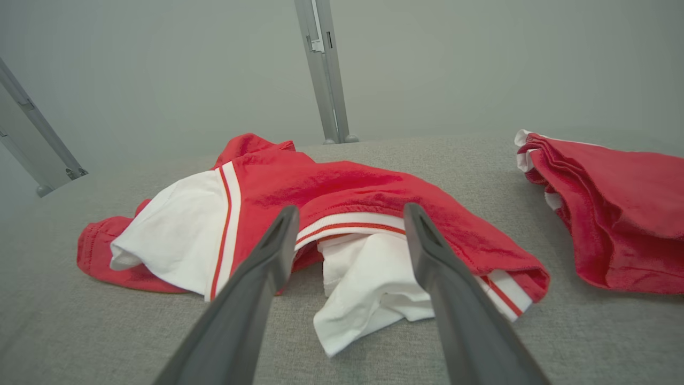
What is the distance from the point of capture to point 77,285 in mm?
247

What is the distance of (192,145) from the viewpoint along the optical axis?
84.1 cm

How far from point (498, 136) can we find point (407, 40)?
352mm

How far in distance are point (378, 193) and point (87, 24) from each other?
95.9 centimetres

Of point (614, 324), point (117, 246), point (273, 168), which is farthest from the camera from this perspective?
point (273, 168)

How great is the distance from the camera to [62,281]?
0.256 metres

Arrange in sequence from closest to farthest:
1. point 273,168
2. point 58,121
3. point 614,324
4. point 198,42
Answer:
point 614,324 → point 273,168 → point 198,42 → point 58,121

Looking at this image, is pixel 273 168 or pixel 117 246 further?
pixel 273 168

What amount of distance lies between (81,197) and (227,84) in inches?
17.11

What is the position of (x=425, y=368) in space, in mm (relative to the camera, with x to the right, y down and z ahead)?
(49, 103, 151)

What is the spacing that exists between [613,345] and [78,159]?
1.410m

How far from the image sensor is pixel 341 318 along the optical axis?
148 millimetres

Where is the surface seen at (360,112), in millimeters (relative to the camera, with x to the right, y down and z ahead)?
(53, -213, 710)

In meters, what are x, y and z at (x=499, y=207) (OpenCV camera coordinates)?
(0.147, 0.015, 0.242)

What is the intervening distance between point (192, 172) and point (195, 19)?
18.07 inches

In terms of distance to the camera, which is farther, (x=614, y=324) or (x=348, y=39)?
(x=348, y=39)

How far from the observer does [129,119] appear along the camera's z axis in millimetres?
819

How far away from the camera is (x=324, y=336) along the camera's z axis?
0.487 feet

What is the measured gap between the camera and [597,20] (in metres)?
0.514

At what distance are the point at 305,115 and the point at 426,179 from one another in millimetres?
518

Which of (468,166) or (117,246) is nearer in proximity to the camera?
(117,246)

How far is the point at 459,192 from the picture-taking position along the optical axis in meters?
0.267

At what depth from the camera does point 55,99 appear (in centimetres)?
81.2
